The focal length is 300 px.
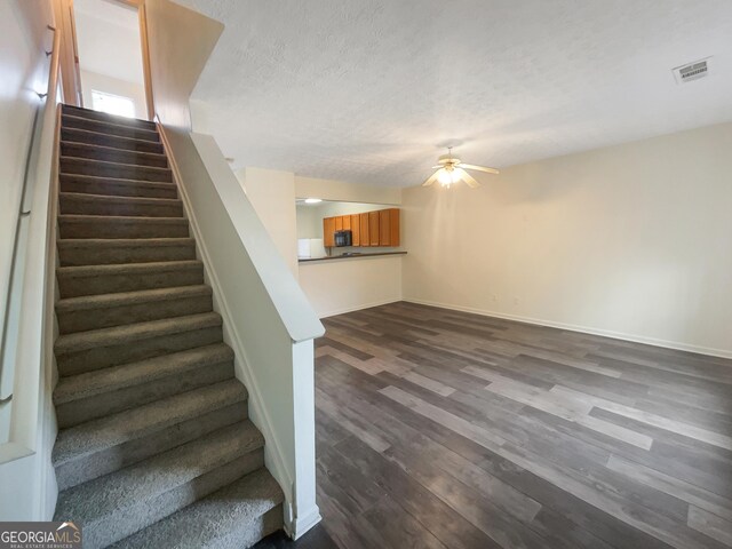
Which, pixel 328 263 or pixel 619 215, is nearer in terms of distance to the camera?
pixel 619 215

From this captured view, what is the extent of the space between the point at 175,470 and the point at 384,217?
548cm

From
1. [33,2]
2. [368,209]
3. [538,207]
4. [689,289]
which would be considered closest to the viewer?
[33,2]

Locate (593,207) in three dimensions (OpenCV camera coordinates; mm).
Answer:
(2951, -870, 3918)

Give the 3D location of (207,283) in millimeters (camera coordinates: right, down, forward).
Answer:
(-1133, 61, 2156)

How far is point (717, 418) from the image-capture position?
2.17 metres

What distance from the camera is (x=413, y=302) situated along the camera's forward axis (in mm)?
6305

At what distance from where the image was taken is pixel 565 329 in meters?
4.24

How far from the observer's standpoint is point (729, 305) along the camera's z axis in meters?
3.13

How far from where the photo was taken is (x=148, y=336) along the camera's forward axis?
1.71 meters

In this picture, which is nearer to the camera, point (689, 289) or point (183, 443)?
point (183, 443)

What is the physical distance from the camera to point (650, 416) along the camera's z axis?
7.28 feet

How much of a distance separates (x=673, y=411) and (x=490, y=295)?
2889 mm

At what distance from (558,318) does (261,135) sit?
4564 millimetres

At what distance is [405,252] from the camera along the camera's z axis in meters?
6.34

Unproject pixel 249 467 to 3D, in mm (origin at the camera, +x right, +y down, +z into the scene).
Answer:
(-585, 972, 1520)

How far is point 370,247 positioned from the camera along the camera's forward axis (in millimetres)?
6992

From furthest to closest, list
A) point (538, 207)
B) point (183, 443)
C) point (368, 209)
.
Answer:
point (368, 209)
point (538, 207)
point (183, 443)

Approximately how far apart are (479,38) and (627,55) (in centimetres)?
100

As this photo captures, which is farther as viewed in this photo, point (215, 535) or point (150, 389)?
point (150, 389)

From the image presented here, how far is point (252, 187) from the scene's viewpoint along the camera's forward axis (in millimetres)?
4348

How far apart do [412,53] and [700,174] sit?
139 inches

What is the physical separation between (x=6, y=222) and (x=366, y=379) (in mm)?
2523
